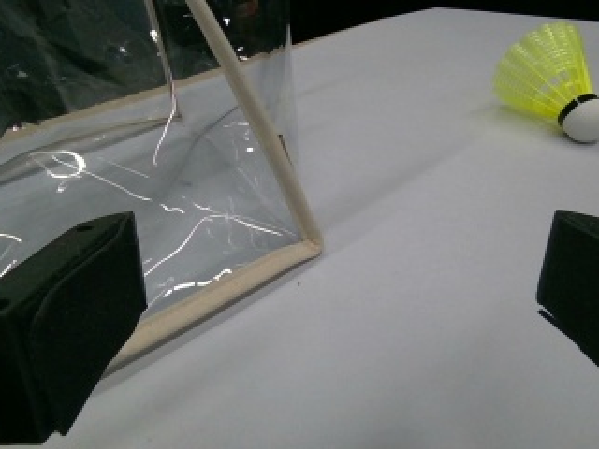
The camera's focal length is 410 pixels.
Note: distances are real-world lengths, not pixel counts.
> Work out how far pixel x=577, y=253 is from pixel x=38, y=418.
Around 98 mm
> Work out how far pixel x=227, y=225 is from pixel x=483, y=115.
Around 218 mm
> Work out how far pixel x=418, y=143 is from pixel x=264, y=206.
Around 122 mm
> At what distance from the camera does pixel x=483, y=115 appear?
Around 310 mm
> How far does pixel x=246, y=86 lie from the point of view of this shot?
Around 181 mm
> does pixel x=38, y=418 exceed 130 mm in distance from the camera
No
